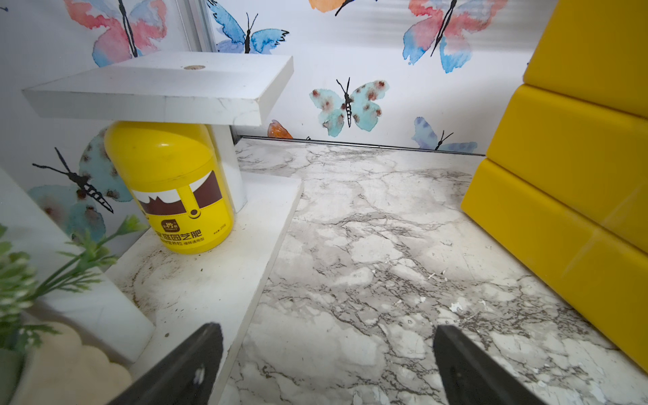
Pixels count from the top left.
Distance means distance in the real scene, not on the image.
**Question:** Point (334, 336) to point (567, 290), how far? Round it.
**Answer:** Best guess: 0.22 m.

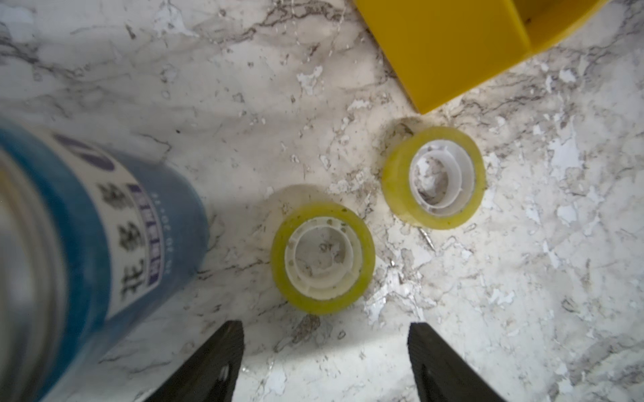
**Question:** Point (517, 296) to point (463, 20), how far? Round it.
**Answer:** Best guess: 0.15 m.

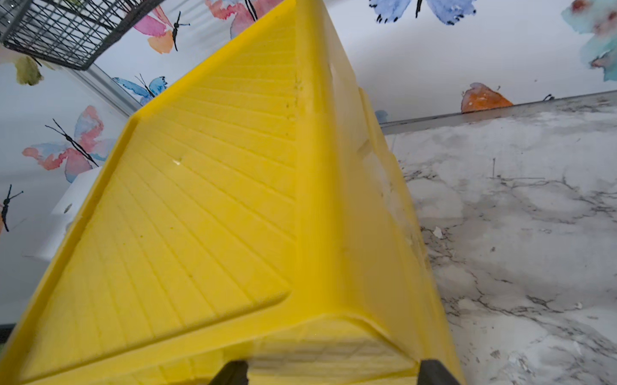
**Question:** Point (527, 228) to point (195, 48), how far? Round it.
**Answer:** Best guess: 0.51 m.

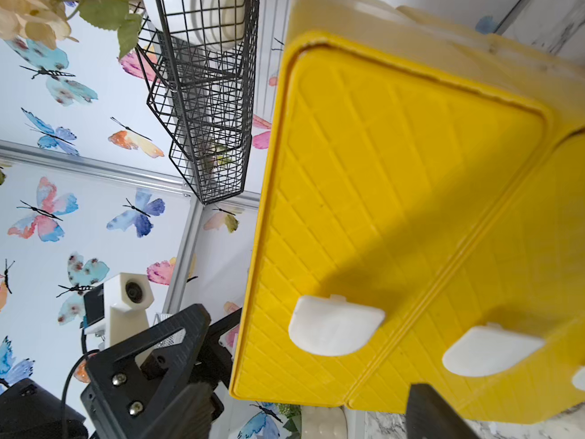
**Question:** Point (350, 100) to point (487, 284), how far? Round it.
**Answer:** Best guess: 0.09 m.

